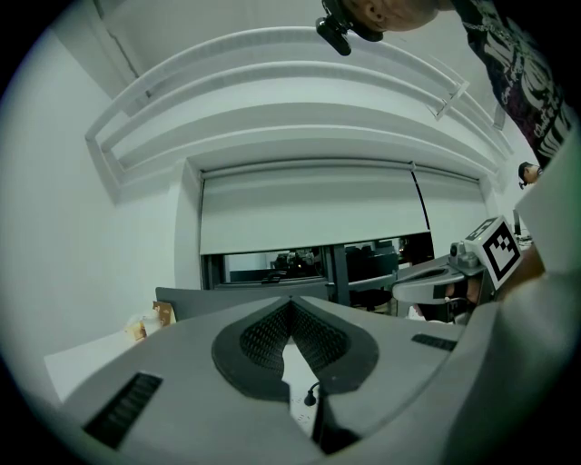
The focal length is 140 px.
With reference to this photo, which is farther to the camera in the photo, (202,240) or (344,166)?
(344,166)

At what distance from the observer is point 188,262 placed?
0.709m

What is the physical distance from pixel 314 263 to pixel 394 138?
42.71 inches

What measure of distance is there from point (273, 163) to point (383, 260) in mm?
1405

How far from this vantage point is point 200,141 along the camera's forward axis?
2.479 feet

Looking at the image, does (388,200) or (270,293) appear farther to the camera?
(388,200)

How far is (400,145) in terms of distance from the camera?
734 millimetres

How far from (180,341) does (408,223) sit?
1.230 metres

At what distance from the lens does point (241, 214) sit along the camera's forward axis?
855 mm

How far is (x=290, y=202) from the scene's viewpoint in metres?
0.866

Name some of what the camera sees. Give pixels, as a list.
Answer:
- plug (310, 397)

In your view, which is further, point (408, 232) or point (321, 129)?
point (408, 232)

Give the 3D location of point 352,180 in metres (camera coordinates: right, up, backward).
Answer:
(0.451, 0.369, -0.893)

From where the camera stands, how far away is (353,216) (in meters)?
0.846

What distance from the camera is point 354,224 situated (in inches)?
32.90

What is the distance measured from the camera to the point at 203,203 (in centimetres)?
87.3

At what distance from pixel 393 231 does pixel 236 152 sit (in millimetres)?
1176

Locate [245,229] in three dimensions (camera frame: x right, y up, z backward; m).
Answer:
(-0.275, 0.017, -0.838)
